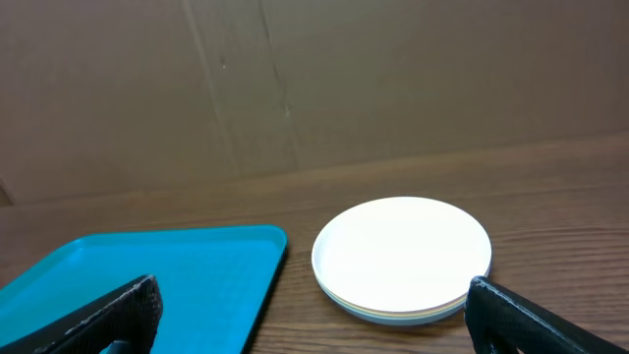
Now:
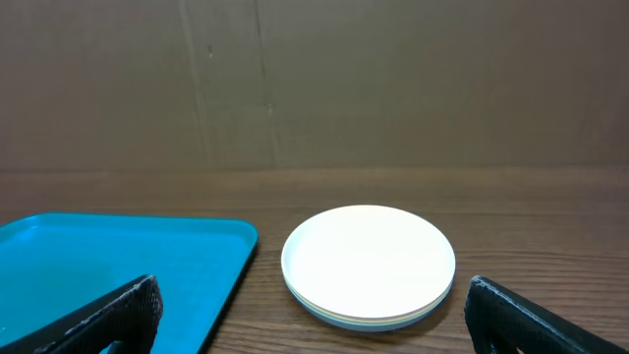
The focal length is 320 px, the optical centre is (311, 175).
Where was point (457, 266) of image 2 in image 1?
[494, 252]
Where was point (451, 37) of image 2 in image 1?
[464, 15]
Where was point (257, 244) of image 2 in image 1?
[288, 246]
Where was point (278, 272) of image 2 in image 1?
[310, 273]
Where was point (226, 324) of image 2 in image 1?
[264, 328]
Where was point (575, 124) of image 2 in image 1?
[613, 87]
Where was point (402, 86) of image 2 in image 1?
[417, 72]
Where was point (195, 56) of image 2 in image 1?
[209, 70]
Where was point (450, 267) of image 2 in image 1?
[486, 254]
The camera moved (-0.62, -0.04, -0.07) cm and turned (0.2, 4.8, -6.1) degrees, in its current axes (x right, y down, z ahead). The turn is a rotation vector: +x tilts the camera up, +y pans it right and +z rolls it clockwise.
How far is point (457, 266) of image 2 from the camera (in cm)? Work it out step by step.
Same point in image 1: (494, 252)
Lens distortion: small
Without the rotation = (494, 252) rotated by (-0.2, -4.8, 6.1) degrees = (451, 267)
Parallax in x = 451 - 457 = -6 px, too small to triangulate
Depth ≈ 35.3 cm
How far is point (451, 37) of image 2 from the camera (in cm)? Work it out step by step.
Same point in image 1: (464, 15)
Lens distortion: small
Without the rotation = (464, 15) rotated by (-0.2, -4.8, 6.1) degrees = (447, 37)
Parallax in x = 447 - 451 = -4 px, too small to triangulate
Depth ≈ 51.2 cm
